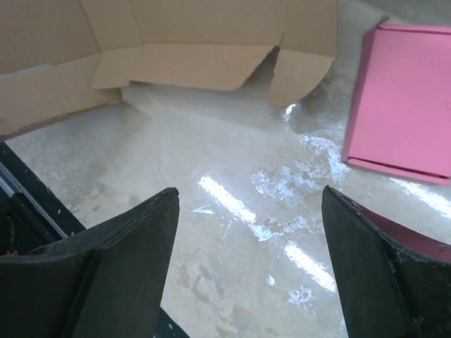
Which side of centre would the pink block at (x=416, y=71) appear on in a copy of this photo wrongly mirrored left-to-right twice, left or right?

right

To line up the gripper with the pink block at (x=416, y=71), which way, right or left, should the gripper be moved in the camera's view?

right

